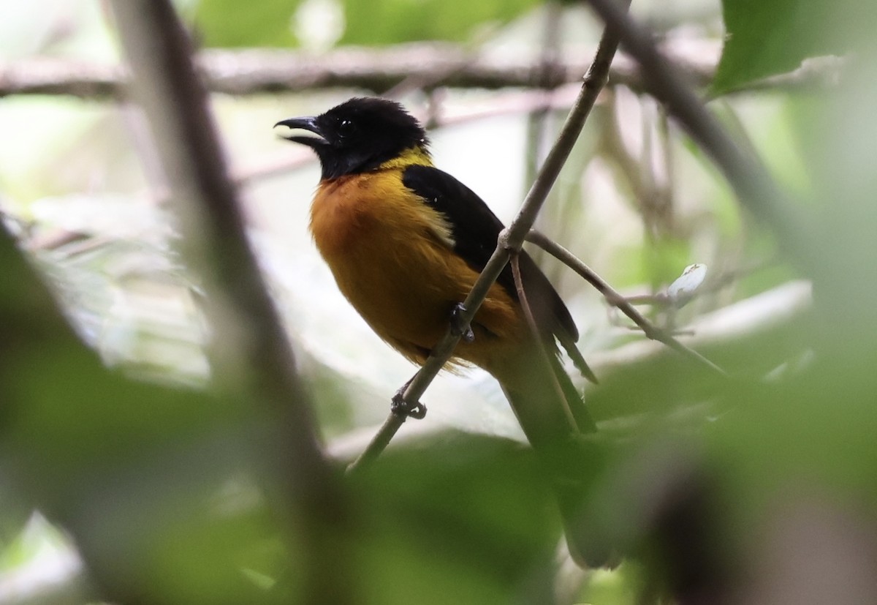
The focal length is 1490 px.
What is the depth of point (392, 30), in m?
0.588
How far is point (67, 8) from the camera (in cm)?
66.2
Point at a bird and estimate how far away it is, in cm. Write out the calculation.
Location: (435, 262)
Opposite edges: (311, 118), (579, 434)
Span in the image = √((579 − 311)² + (434 − 118)²) = 414 px
True span ≈ 13.0 cm
Distance from the camera = focal length × true span ÷ span in the image = 1490 × 13.0 ÷ 414 = 46.8 cm
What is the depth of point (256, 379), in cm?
22.5
